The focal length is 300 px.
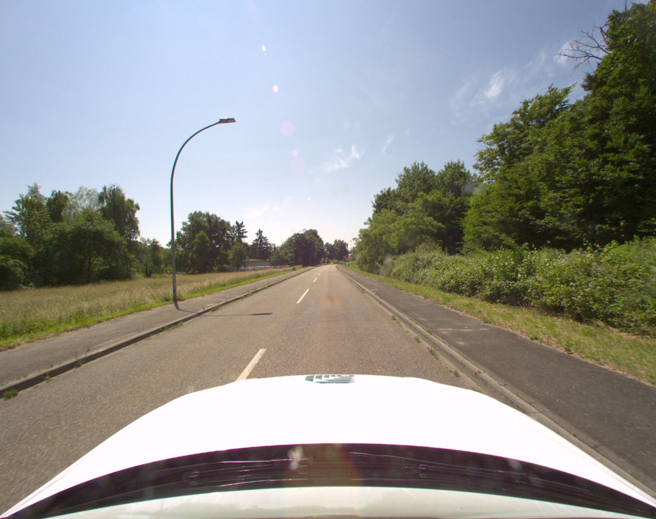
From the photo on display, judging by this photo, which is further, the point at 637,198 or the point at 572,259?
the point at 637,198

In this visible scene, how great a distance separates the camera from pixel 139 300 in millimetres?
14127

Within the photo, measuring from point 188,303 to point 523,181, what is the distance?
2294cm

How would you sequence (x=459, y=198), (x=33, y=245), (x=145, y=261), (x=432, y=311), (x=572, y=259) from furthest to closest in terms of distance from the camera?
(x=145, y=261)
(x=33, y=245)
(x=459, y=198)
(x=572, y=259)
(x=432, y=311)

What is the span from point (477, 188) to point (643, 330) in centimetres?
2722

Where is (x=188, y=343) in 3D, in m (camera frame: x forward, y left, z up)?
(6.06, 2.83, -1.67)

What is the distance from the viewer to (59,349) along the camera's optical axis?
559 centimetres

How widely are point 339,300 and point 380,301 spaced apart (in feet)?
5.55

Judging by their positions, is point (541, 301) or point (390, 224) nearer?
point (541, 301)

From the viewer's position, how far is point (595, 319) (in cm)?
711

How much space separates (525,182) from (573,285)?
694 inches

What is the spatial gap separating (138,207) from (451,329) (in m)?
80.1

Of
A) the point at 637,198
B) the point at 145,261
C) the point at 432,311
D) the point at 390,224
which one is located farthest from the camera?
the point at 145,261

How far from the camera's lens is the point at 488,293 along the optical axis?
11025 mm

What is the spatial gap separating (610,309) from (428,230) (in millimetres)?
26708

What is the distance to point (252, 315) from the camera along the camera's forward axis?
8942mm

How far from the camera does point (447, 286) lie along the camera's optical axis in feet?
47.9

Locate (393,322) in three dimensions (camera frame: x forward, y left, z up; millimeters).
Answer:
(7466, -1626, -1539)

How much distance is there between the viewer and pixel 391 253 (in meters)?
34.7

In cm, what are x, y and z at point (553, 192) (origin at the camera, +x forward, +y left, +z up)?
(2012, -1495, 440)

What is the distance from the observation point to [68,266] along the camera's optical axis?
47.0 metres

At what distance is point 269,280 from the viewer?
2672cm

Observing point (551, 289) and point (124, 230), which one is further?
point (124, 230)
